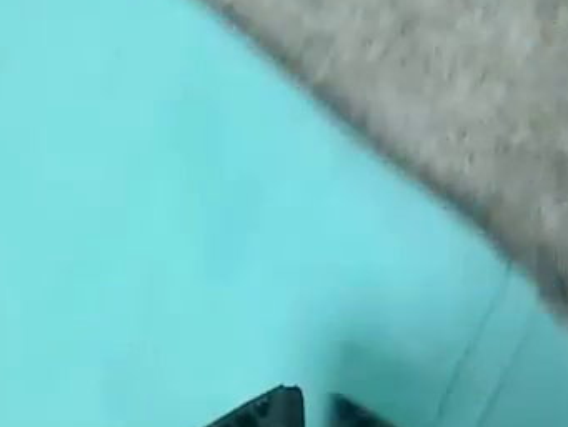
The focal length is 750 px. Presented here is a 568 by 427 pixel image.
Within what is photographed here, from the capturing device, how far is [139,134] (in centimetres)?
16.9

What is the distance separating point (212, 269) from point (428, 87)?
0.066m

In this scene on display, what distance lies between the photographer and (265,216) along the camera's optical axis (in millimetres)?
163

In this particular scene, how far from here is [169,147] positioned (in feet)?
0.550

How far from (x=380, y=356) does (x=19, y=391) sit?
7.7cm

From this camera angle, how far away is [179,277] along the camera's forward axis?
0.532 ft

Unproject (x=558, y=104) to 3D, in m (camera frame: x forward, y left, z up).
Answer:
(0.179, -0.066, 0.026)

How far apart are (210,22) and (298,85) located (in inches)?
0.92

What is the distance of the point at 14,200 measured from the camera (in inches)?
6.40

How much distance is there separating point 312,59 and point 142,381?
8.1 cm

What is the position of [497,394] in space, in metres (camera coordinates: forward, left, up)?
(0.161, -0.047, -0.040)

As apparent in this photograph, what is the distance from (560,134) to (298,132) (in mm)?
64

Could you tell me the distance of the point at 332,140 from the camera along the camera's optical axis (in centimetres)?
16.8

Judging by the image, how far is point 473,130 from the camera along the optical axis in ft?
0.580

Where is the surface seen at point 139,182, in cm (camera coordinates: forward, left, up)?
(16.5, 3.1, 0.6)

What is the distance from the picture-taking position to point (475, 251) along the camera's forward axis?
16.3 cm

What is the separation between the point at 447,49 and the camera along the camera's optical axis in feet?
0.582

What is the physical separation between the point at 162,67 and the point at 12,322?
0.207 ft
